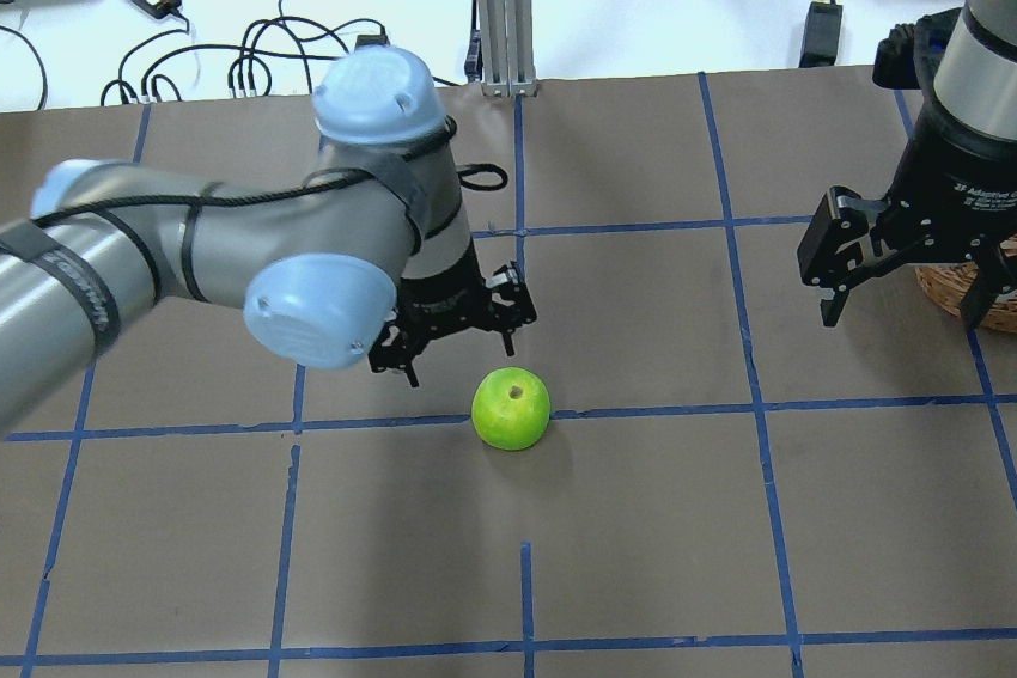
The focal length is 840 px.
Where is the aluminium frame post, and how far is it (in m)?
(505, 26), 0.971 m
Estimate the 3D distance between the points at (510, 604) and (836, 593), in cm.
30.9
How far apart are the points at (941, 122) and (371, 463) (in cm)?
60.0
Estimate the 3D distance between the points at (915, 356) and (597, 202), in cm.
39.3
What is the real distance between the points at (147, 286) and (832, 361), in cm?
69.3
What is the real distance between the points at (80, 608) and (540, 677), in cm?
45.9
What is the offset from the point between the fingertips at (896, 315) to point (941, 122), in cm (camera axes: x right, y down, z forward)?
-4.0, -8.2, -13.5
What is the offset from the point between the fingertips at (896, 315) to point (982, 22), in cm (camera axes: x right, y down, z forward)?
-5.1, -10.6, -19.1
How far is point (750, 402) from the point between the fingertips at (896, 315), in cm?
30.7
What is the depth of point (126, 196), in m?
0.47
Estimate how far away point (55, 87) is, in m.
1.24
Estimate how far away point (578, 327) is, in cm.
92.5
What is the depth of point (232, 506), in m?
0.86
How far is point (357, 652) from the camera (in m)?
0.79
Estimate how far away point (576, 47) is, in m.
1.22
